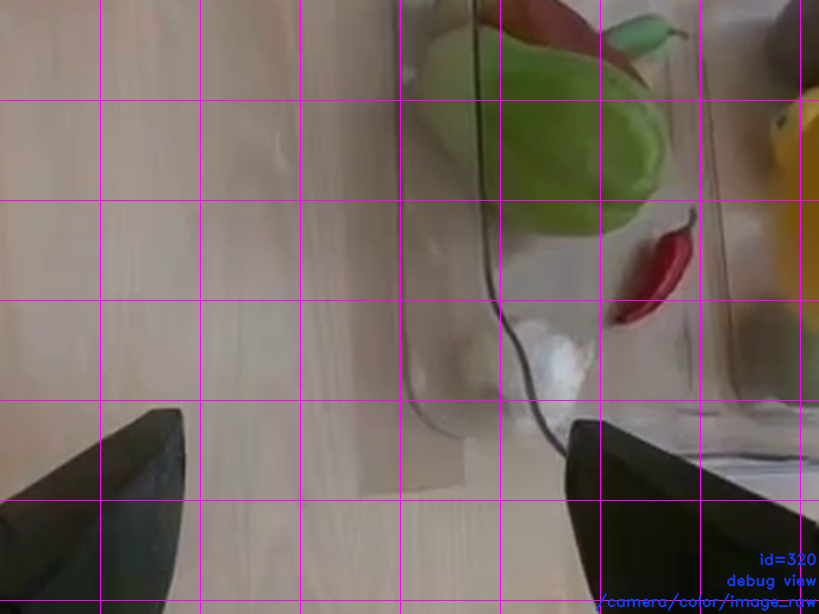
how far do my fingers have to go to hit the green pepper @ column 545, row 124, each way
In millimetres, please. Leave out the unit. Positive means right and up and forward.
(79, 13, 222)
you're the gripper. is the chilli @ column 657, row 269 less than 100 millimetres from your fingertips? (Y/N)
N
